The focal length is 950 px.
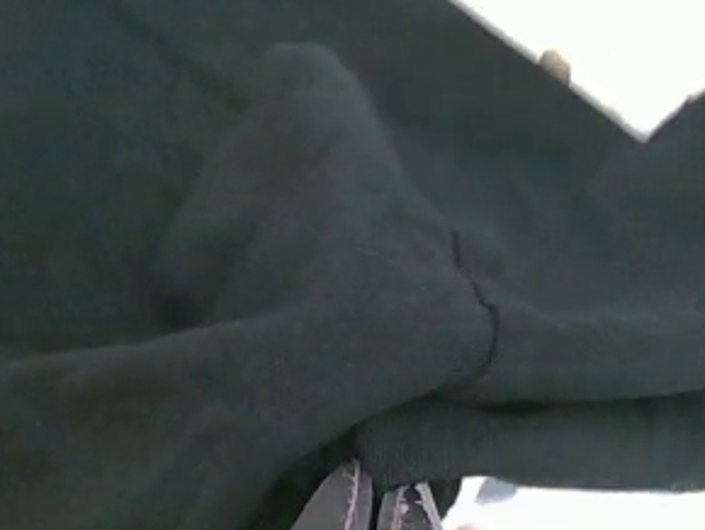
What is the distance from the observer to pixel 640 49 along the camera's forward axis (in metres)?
0.430

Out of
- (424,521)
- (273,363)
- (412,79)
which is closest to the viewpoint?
(424,521)

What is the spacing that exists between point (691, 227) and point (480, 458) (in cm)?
16.0

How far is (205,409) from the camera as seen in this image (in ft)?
0.892

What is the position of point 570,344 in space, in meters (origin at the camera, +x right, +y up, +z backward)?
(0.067, -0.025, -0.288)

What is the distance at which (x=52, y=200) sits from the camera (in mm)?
357

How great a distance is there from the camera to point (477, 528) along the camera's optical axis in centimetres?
37.0

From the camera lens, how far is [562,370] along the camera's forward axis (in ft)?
0.940

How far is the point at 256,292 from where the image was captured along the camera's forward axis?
311 mm

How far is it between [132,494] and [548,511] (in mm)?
184

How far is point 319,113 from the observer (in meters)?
0.343

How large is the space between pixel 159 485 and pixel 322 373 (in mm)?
55

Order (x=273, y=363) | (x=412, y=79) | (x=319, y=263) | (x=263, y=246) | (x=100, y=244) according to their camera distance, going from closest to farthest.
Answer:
(x=273, y=363), (x=319, y=263), (x=263, y=246), (x=100, y=244), (x=412, y=79)

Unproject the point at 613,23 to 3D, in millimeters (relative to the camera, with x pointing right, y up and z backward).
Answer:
(119, 109, -429)

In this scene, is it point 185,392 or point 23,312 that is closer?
point 185,392

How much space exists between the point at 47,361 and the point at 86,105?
0.112m

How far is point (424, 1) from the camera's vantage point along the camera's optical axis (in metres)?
0.401

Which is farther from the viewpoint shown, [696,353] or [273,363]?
[696,353]

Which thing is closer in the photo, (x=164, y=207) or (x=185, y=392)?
(x=185, y=392)

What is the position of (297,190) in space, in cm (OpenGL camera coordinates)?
(-1.8, 2.4, -32.5)

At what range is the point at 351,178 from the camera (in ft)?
1.038

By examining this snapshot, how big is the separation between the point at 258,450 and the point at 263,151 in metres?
0.123

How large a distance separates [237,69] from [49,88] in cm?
7.0
